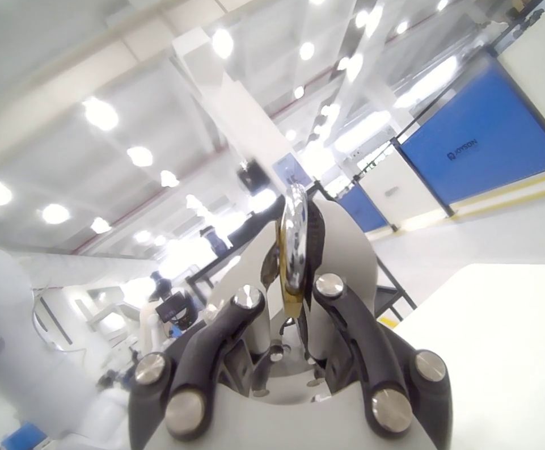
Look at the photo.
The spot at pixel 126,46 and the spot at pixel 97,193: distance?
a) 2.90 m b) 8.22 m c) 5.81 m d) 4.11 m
a)
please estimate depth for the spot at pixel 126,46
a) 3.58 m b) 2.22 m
a)
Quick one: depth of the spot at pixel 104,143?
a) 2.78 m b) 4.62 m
b)
